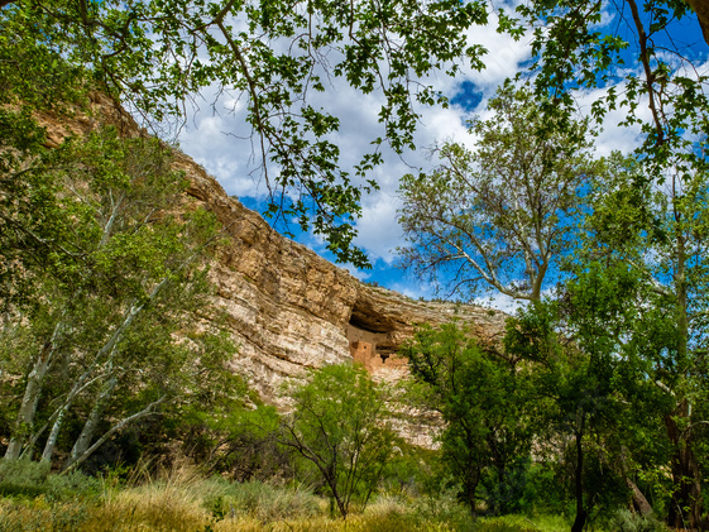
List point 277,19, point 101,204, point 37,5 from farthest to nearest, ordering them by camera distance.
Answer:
point 101,204
point 277,19
point 37,5

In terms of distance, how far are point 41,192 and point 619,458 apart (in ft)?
33.2

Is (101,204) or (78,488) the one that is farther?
(101,204)

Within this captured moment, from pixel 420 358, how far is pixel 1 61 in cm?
938

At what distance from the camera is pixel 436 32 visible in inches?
219

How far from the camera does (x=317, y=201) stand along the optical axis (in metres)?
5.02

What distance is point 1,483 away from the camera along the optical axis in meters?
11.5

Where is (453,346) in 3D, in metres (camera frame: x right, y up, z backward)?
(2.46, -1.91, -11.84)

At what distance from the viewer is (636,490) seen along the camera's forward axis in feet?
38.9

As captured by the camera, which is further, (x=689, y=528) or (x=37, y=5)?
(x=689, y=528)

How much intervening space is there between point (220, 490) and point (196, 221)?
9586mm

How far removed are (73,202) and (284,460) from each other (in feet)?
32.2

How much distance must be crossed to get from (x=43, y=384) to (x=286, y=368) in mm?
11281

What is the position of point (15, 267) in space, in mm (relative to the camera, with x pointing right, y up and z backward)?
(-4458, 24, -7667)

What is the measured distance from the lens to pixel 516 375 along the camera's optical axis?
380 inches

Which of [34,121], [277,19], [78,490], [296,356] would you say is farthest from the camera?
[296,356]

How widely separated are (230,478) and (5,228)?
431 inches

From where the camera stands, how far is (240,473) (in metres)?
16.7

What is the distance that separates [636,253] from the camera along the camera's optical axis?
14.9 m

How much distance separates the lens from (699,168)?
498cm

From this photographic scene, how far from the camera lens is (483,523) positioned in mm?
7976

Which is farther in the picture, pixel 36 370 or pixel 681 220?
pixel 36 370

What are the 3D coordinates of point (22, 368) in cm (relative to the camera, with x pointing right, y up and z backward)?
(-916, -283, -1621)
